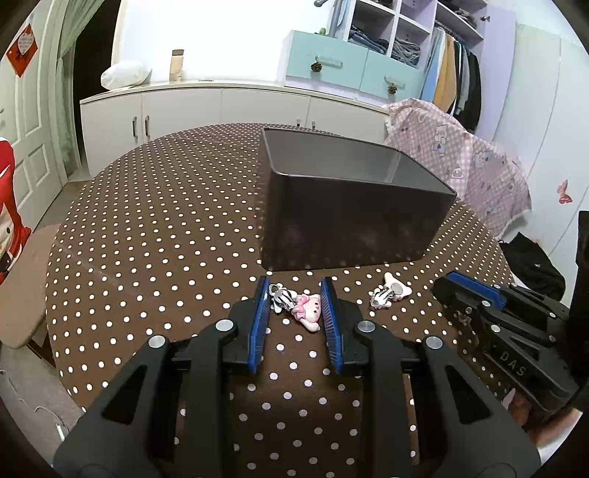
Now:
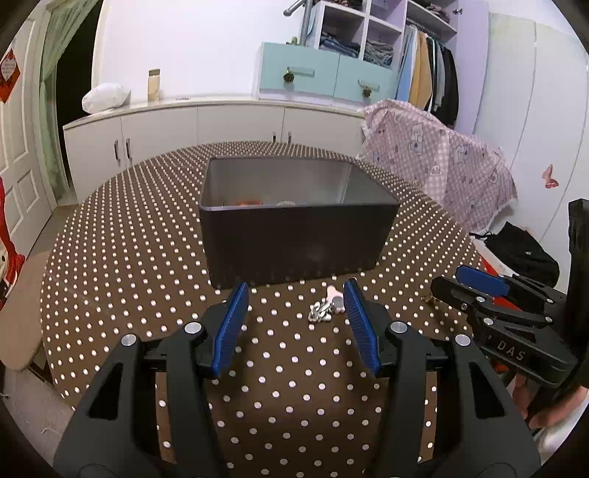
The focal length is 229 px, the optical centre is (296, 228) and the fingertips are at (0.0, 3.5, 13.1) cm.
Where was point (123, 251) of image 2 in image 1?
[152, 222]
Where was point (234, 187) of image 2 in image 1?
[290, 158]
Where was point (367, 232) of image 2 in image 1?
[419, 220]
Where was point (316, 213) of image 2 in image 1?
[376, 193]
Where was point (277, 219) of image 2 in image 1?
[342, 194]
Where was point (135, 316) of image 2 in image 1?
[168, 296]
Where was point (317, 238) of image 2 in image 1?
[373, 222]
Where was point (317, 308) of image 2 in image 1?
[378, 294]
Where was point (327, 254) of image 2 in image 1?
[380, 240]
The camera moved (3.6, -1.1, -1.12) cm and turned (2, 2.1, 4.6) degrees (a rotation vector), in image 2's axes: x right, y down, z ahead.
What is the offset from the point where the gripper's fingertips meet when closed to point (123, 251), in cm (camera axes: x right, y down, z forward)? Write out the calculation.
Match in image 1: (152, 222)
Lens distortion: too large to triangulate
Estimated depth ≈ 16.4 cm
Right of the camera ≈ -15.8 cm
Down from the camera ≈ 2.1 cm
Offset = (right, down, depth) − fingertips = (-15.8, 2.1, 16.4) − (0.0, 3.5, 13.1) = (-15.8, -1.4, 3.3) cm
Is that point where the fingertips would close? no
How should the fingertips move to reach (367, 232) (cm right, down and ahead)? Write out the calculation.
Match in image 1: (419, 220)
Lens distortion: too large to triangulate
Estimated depth ≈ 16.1 cm
Right of the camera ≈ 5.2 cm
Down from the camera ≈ 0.4 cm
Offset = (right, down, depth) − fingertips = (5.2, 0.4, 16.1) − (0.0, 3.5, 13.1) = (5.2, -3.1, 3.0) cm
Is that point where the fingertips would close? no
